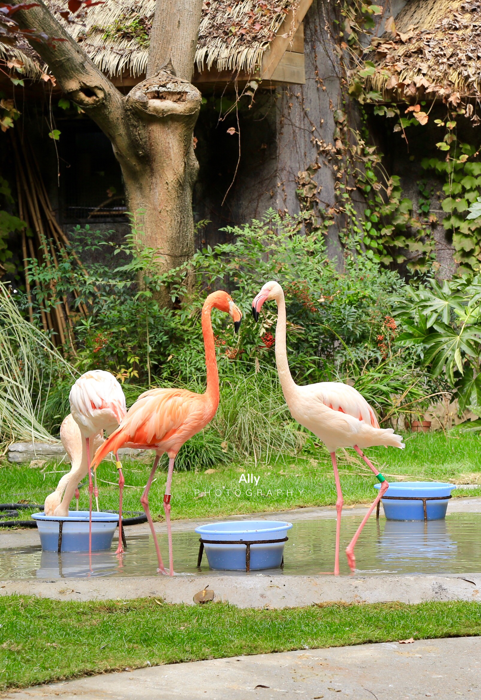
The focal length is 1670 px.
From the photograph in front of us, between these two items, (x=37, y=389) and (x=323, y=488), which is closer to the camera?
(x=323, y=488)

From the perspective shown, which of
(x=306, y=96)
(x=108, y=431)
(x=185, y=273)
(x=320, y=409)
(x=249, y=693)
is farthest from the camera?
(x=306, y=96)

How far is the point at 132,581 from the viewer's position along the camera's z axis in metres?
7.99

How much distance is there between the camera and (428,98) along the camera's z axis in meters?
24.4

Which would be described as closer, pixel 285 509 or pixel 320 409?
pixel 320 409

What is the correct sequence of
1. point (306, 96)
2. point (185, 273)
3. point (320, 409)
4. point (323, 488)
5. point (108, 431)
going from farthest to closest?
1. point (306, 96)
2. point (185, 273)
3. point (323, 488)
4. point (108, 431)
5. point (320, 409)

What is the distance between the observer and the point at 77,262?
22734 mm

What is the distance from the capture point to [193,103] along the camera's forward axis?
1881 centimetres

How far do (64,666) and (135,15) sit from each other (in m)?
17.2

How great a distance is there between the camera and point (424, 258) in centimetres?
2622

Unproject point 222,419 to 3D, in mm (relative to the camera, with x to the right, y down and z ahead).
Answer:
(-187, 733, 17719)

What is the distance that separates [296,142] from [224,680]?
18.1 metres

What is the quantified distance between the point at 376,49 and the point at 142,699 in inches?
816

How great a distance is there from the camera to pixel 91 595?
7828 millimetres

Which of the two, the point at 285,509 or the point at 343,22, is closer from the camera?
the point at 285,509

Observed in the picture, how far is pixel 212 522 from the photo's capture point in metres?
12.3

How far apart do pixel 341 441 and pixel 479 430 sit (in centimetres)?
989

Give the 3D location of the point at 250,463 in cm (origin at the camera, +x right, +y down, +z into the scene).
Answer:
(11, 115, 1700)

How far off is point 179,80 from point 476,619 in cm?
1269

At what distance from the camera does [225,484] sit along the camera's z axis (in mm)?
14930

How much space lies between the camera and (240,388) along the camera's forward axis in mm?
18266

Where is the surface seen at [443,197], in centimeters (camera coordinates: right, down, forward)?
(320, -240, 2636)

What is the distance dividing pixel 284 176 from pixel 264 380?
500 cm
